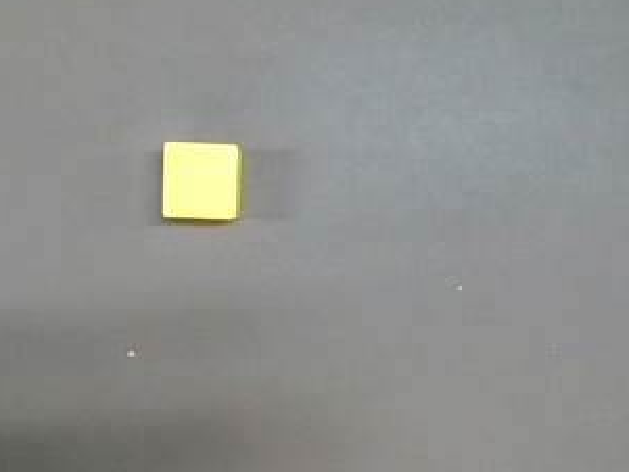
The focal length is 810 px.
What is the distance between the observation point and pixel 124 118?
0.59m

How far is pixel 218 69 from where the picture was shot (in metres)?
0.59

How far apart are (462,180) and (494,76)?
0.08 metres

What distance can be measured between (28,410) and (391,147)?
33.3 cm

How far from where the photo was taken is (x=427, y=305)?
0.59 metres

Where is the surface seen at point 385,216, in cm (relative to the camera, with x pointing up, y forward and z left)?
(1.3, 59.1, -5.1)

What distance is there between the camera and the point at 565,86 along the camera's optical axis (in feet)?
1.93

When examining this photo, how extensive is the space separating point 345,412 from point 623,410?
0.682ft

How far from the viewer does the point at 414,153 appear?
589mm

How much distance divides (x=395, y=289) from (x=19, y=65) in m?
0.31

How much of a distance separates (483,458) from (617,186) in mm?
222

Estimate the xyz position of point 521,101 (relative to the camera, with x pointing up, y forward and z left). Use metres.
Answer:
(0.095, 0.588, -0.147)

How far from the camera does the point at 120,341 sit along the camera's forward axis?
593 mm

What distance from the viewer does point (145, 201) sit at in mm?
589

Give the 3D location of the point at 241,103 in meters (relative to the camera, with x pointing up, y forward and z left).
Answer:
(0.093, 0.587, 0.052)

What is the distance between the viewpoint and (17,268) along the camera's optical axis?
591 millimetres

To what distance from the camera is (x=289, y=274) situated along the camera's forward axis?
0.59m

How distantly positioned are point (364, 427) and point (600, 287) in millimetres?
202
